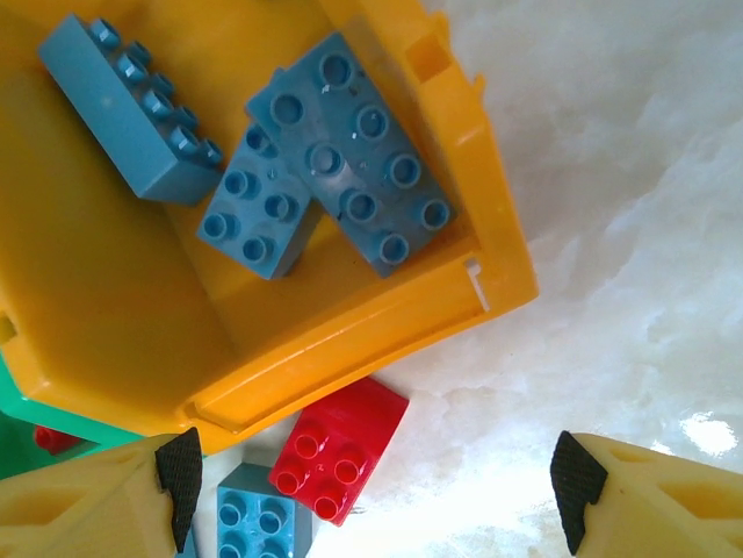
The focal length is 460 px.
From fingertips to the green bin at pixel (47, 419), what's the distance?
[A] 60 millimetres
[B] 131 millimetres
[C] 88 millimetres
[C]
